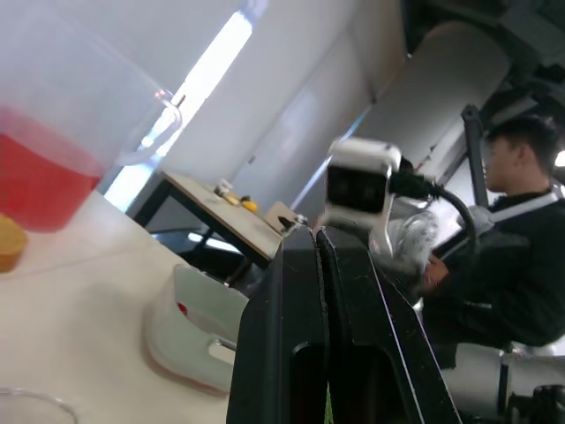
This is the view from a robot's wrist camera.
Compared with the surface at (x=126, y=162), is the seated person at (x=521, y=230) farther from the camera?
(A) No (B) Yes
B
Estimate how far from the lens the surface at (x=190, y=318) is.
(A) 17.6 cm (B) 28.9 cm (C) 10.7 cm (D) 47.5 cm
D
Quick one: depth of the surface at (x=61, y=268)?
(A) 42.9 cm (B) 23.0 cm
A
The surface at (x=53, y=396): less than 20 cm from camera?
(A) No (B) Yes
A
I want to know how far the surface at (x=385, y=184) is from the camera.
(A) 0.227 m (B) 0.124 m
A
